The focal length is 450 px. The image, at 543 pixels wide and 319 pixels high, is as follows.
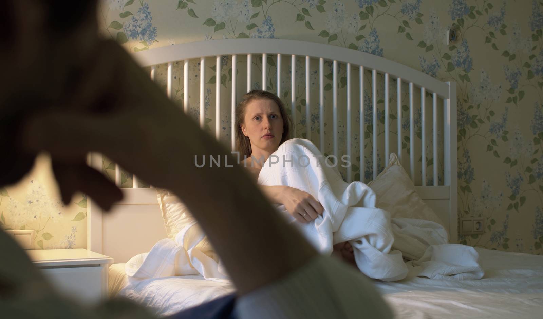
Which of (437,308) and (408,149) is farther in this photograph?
(408,149)

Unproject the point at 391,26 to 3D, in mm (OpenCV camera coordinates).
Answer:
(651, -721, 2455)

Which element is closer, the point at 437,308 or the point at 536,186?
the point at 437,308

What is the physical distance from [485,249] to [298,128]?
1.08 meters

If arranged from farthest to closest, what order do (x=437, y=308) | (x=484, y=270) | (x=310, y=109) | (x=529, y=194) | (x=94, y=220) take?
(x=529, y=194) → (x=310, y=109) → (x=94, y=220) → (x=484, y=270) → (x=437, y=308)

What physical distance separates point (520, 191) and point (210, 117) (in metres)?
1.88

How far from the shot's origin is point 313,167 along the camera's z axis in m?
1.73

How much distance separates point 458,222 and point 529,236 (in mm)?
536

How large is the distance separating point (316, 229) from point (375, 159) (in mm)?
909

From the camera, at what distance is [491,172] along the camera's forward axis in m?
2.62

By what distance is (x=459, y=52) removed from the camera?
2574 millimetres

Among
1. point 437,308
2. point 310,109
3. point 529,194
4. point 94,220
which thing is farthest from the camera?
point 529,194

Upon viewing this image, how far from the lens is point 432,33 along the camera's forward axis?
2.53m

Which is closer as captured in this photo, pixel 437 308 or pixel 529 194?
pixel 437 308

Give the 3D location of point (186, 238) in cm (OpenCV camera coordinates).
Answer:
(-30, 28, 159)

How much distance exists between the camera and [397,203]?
211cm

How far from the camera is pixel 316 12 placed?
235 cm

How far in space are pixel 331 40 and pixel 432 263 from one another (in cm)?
130

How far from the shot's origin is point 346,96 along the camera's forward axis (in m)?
2.38

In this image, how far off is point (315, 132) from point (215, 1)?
2.66 feet

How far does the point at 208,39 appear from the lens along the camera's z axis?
2201 mm

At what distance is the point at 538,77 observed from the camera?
273 centimetres

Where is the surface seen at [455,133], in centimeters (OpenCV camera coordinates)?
(100, -14, 245)
